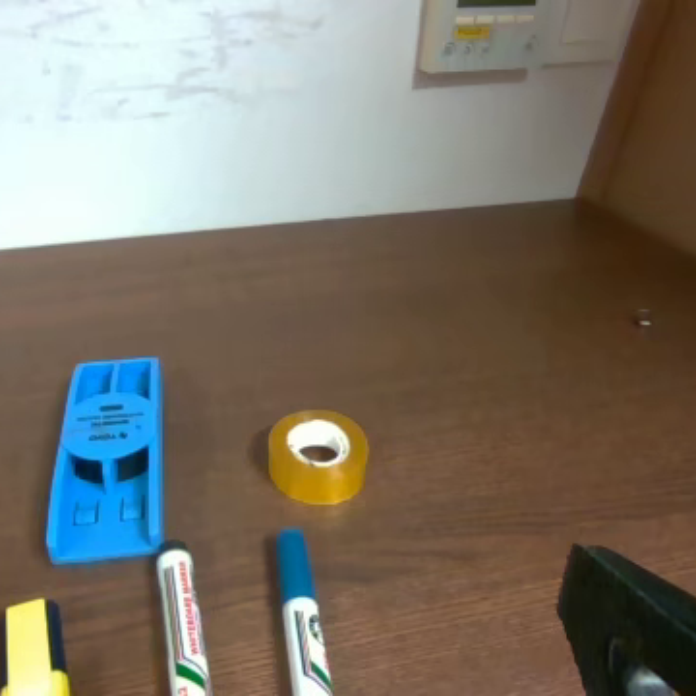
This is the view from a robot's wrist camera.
[request] Please check if the tape roll @ [318, 441]'s width goes beyond 9 cm.
[reply] nope
